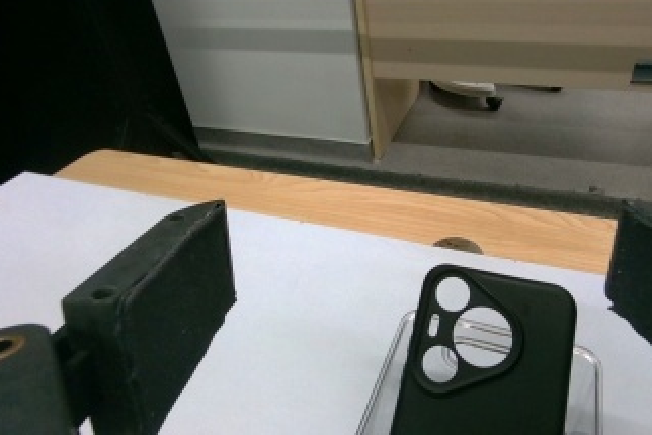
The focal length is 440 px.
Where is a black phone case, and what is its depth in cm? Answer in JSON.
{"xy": [507, 399], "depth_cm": 20.2}
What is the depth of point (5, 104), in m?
1.209
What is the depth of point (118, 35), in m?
1.370
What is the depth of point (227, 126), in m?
1.820
